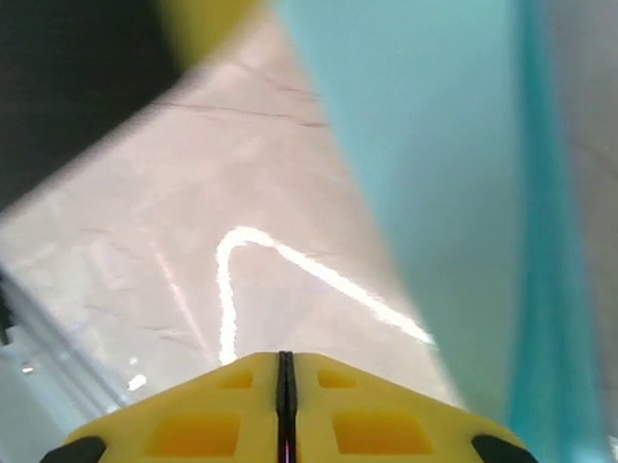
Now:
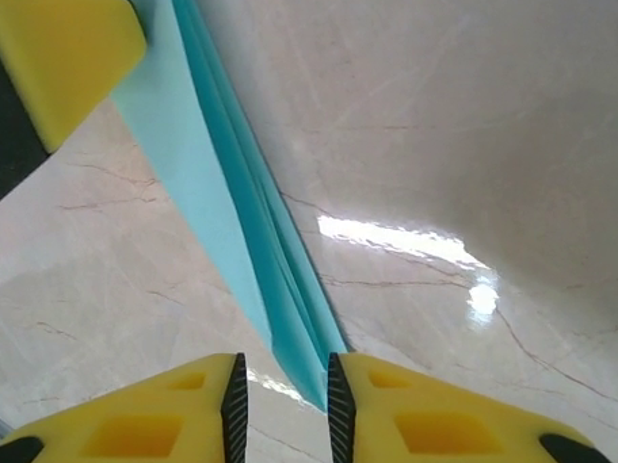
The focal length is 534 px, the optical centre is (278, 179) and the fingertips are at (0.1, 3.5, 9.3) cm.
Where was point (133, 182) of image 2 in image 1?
[285, 89]
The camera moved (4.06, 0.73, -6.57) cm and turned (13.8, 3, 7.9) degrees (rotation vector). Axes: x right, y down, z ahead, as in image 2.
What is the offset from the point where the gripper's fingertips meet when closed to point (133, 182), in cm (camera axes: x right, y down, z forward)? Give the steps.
Same point in image 1: (285, 89)
Lens distortion: small
With the camera's turn undone = (285, 89) rotated by (-13.8, -3, -7.9) degrees = (254, 220)
Shift in x = 254 - 133 = 121 px
Pixels from centre = 254 - 278 = -24 px
Depth = (focal length · move right - pixels from centre · move ahead) / shift = (534 · 4.06 - (-24) · (-6.57)) / 121 = (2168.04 - 157.68) / 121 = 2010.36 / 121 = 16.6 cm
Right of the camera = (x - centre x) · depth / focal length = (133 - 278) · 16.6 / 534 = -4.5 cm
Down from the camera = (y - centre y) · depth / focal length = (182 - 179) · 16.6 / 534 = 0.1 cm
Offset = (right, down, depth) - fingertips = (-4.5, 0.1, 16.6) - (0.1, 3.5, 9.3) = (-4.6, -3.4, 7.3) cm
Would closing now pinch that exact spot? no
